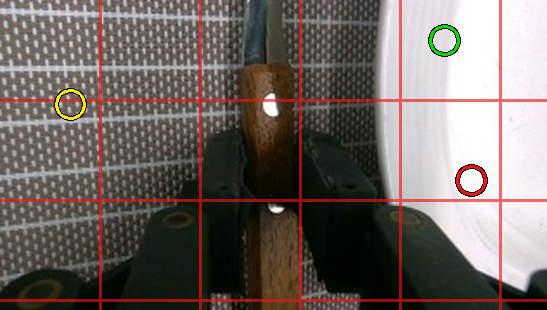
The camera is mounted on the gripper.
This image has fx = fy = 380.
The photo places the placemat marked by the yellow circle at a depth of 86 millimetres.
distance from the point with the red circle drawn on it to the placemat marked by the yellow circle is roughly 133 millimetres
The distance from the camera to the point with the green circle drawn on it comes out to 96 millimetres.
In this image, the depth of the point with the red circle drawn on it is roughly 141 millimetres.
